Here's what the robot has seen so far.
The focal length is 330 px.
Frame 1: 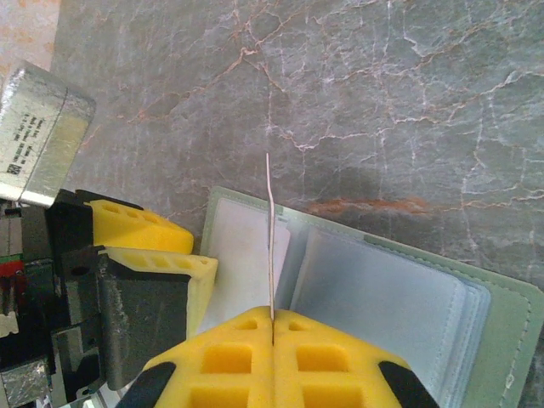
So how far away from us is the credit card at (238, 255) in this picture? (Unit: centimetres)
18.0 centimetres
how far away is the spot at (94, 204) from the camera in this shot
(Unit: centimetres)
17.6 centimetres
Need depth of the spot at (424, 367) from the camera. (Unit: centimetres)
11.3 centimetres
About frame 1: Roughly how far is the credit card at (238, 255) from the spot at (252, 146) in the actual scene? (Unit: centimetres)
5.9 centimetres
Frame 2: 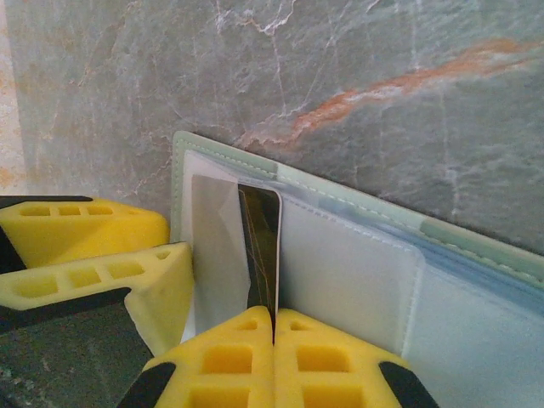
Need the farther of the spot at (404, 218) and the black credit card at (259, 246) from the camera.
The black credit card at (259, 246)
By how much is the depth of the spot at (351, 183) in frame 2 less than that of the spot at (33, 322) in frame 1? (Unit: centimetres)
4.0 centimetres
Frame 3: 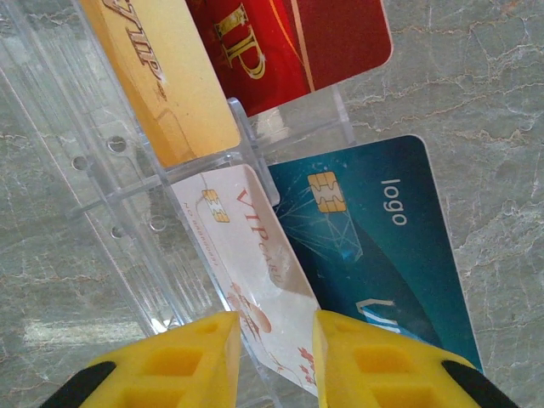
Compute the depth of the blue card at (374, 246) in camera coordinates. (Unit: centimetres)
8.5 centimetres
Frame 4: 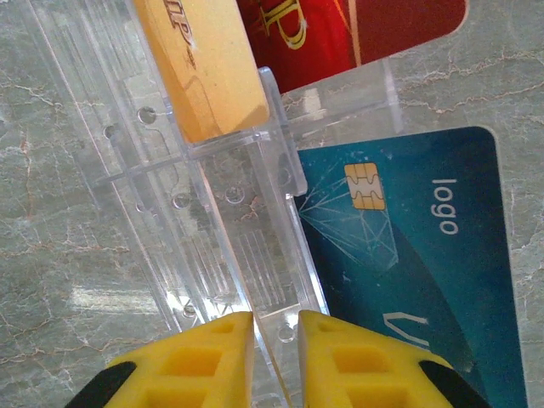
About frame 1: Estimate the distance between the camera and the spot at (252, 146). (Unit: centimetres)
18.1 centimetres
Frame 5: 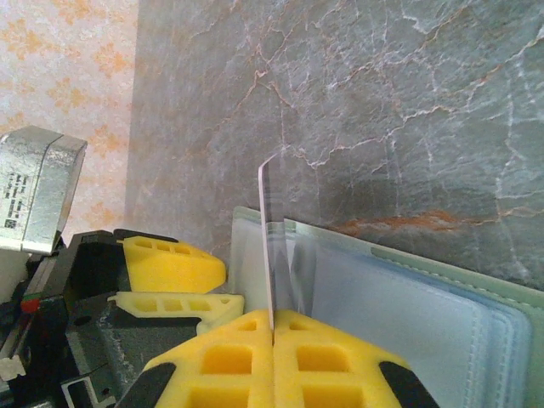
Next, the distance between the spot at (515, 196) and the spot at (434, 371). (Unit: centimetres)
5.1 centimetres
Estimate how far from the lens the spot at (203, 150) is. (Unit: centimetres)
25.3 centimetres
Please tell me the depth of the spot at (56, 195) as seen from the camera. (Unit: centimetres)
12.3 centimetres
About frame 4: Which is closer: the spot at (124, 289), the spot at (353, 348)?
The spot at (353, 348)
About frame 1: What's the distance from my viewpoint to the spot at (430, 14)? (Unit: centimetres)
12.1 centimetres
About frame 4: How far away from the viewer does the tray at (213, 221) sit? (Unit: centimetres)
16.6 centimetres
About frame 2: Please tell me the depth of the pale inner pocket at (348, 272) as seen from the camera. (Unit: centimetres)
8.1 centimetres
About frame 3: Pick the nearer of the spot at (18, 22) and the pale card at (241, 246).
The pale card at (241, 246)
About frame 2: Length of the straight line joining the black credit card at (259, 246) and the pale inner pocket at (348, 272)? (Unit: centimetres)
3.0 centimetres
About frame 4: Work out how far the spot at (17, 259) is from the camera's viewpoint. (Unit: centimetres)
16.5 centimetres
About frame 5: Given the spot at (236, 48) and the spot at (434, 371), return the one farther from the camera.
The spot at (236, 48)
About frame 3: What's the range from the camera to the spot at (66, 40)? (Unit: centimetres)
14.3 centimetres
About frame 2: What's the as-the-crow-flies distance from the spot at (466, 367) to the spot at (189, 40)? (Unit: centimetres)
13.2 centimetres
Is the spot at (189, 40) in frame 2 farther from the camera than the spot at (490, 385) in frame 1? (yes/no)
Yes
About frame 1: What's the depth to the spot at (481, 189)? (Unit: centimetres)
10.6 centimetres
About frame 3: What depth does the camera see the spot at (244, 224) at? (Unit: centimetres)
9.7 centimetres
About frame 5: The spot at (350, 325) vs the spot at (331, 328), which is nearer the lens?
The spot at (331, 328)
